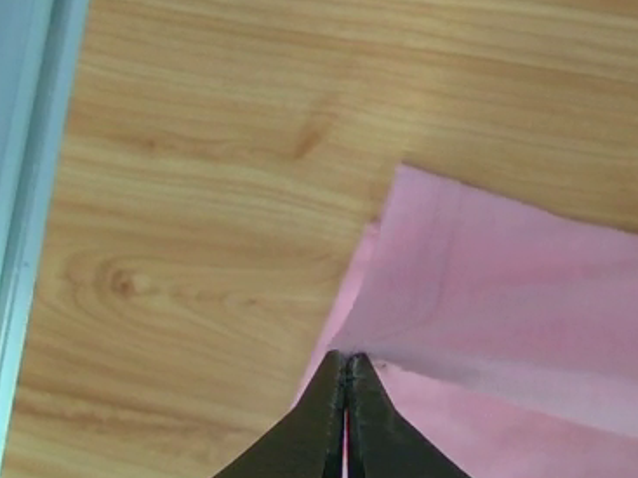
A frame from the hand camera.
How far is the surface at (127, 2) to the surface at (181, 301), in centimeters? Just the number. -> 11.6
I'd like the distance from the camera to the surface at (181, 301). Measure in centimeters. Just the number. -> 25.5
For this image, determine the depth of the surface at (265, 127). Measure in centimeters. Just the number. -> 25.2
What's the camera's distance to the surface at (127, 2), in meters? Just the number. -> 0.267
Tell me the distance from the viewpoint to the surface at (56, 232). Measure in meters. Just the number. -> 0.267
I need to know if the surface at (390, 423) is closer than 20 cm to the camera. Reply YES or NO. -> YES
